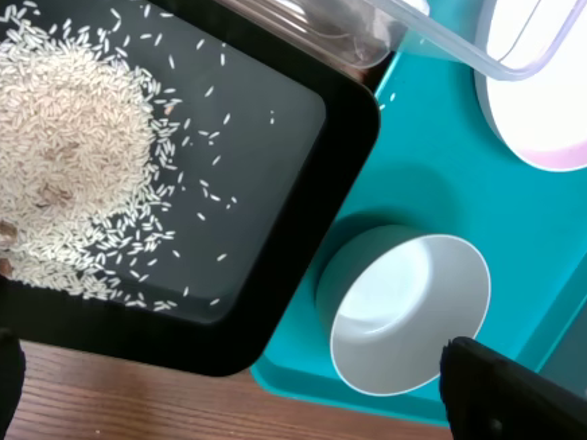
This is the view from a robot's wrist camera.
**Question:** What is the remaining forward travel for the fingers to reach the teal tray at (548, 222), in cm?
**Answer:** 24.6cm

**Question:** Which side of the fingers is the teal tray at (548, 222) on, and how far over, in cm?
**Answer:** Right 26.2cm

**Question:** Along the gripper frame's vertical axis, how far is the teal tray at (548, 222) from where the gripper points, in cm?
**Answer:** Down 10.5cm

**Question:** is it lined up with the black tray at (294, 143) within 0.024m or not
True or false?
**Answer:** False

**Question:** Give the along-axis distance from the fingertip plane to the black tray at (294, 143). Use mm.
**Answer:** 185mm

